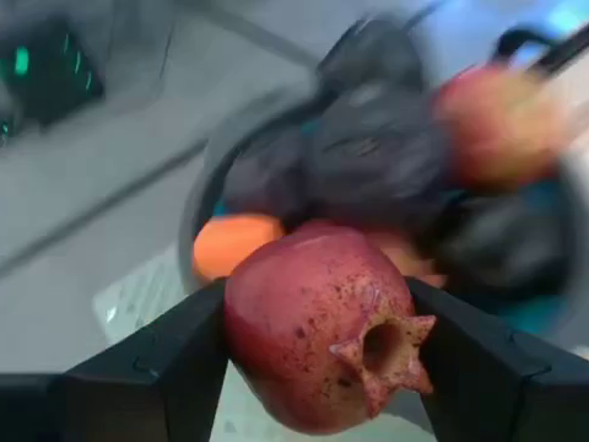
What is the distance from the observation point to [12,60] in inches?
82.78

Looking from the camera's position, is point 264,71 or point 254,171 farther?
point 264,71

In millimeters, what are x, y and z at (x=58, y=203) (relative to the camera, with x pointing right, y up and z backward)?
(-1168, 88, -1925)

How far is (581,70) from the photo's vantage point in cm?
57.4

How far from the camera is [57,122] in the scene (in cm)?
240.8

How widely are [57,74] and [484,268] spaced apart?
2.682 m

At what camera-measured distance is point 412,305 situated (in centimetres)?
9.2

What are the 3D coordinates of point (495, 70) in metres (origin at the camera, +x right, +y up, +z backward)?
(0.091, 0.068, -0.182)

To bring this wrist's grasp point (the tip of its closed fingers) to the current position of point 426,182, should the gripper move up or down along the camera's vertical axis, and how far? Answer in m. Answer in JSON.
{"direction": "up", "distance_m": 0.036}

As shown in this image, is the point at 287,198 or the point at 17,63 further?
the point at 17,63

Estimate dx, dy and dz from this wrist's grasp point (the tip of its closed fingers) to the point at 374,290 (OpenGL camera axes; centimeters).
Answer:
(1.0, 0.6, 2.5)

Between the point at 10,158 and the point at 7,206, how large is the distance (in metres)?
0.434

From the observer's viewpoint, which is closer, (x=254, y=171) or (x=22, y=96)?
(x=254, y=171)

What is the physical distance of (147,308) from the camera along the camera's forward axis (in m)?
0.426

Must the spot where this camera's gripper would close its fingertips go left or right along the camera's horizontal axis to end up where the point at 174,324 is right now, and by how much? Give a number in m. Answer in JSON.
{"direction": "left", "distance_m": 0.030}

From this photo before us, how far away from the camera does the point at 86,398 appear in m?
0.039

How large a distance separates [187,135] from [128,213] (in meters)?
0.546

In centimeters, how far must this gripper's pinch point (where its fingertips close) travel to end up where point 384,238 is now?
6.8

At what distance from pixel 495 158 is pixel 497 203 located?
0.019 m

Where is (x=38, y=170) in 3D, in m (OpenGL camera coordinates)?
(-1.396, 0.278, -2.121)

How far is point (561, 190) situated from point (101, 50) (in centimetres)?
324.8

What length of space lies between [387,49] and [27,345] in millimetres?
1712

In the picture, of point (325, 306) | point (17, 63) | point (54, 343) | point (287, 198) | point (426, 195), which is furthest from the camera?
point (17, 63)

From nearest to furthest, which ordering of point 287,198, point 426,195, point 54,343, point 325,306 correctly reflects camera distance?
point 325,306, point 426,195, point 287,198, point 54,343

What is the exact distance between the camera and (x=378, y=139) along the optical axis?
0.529 ft

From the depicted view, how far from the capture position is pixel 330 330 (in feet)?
0.262

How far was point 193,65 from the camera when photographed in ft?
8.434
